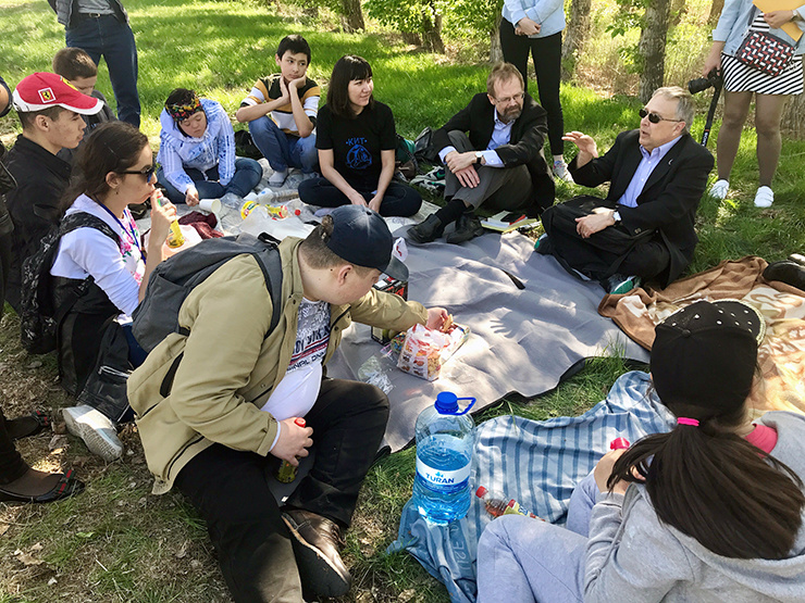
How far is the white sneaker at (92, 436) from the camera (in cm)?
288.7
